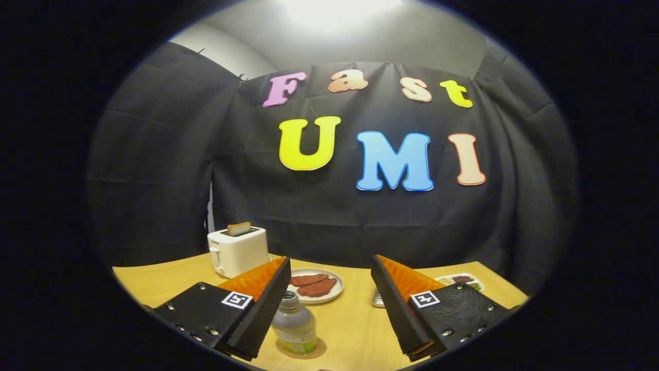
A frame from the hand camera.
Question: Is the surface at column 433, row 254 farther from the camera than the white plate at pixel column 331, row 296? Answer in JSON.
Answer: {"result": true}

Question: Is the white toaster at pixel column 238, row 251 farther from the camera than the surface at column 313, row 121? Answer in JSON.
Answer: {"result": false}

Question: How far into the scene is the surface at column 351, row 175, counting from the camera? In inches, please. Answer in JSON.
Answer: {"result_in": 27.4}

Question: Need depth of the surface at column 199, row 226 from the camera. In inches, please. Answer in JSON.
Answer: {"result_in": 32.4}

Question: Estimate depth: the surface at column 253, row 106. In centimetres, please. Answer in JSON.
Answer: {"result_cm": 87.7}

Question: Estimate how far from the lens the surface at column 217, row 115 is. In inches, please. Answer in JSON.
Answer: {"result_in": 34.4}

